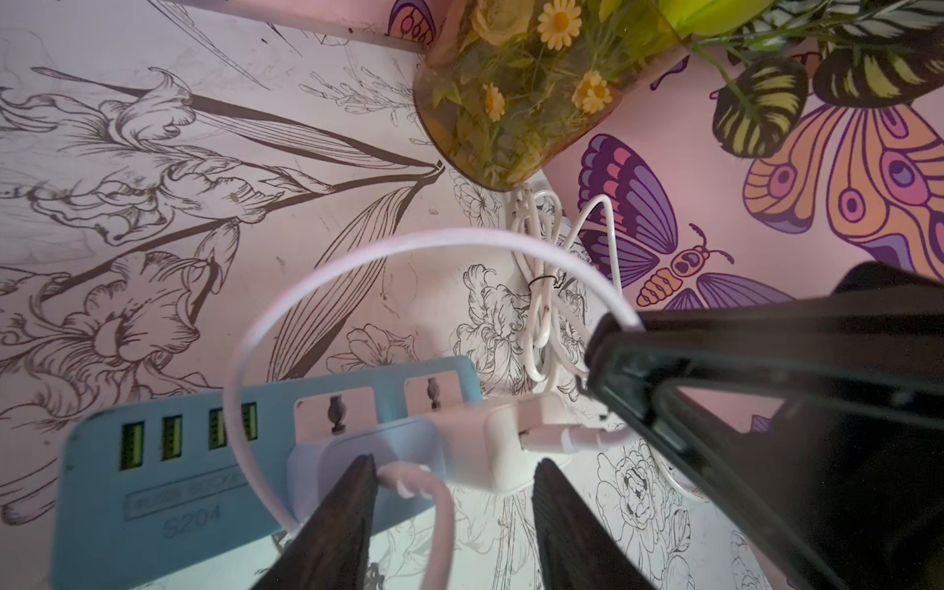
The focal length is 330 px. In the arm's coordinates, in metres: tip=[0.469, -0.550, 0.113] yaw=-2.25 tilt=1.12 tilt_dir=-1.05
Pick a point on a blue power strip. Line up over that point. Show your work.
Blue power strip: at (159, 505)
Where the gripper would land: (342, 483)
Gap right in the image ≈ -0.067 m
Gap up in the image ≈ -0.006 m
Image right, in the arm's axes = (cos(yaw), sin(yaw)) = (cos(-2.25), sin(-2.25)) = (-0.628, -0.778)
Image up, in the arm's axes = (-sin(yaw), cos(yaw)) = (0.778, -0.628)
Move = gap right · image right + gap up · image up = -0.067 · (-0.628, -0.778) + (-0.006) · (0.778, -0.628) = (0.037, 0.056) m
Goal = tip + move = (0.469, -0.550) + (0.037, 0.056) = (0.506, -0.494) m
Length of the move = √(0.037² + 0.056²) = 0.067 m
Already lined up (within 0.02 m)? 0.067 ≥ 0.02, so no
